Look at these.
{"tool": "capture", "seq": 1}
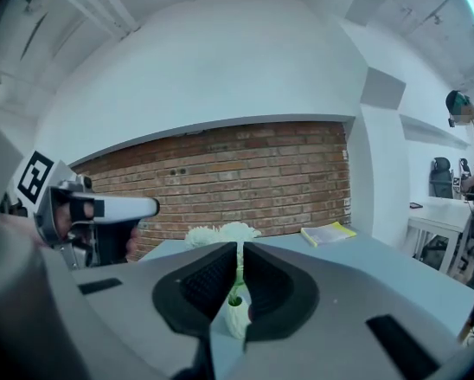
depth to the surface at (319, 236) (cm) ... 61.2
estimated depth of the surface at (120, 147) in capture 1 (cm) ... 72.6
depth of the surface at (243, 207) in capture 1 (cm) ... 76.3
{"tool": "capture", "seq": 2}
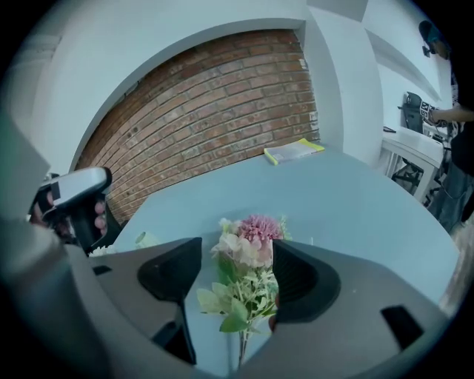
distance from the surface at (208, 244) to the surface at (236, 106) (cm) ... 60.4
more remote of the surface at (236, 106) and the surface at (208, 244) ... surface at (236, 106)
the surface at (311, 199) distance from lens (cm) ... 25.9
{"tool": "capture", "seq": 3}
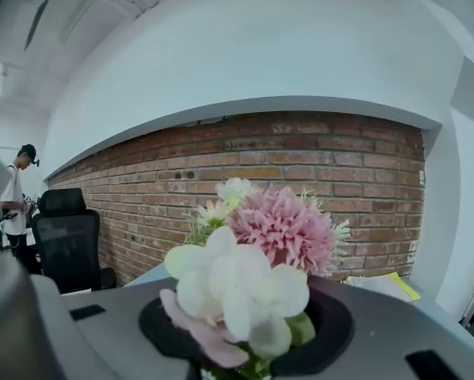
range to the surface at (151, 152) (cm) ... 70.9
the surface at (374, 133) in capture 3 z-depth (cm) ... 40.5
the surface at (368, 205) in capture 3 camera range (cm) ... 41.9
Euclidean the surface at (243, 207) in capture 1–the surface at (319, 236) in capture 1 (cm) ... 44.6
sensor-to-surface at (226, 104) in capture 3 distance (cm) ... 45.3
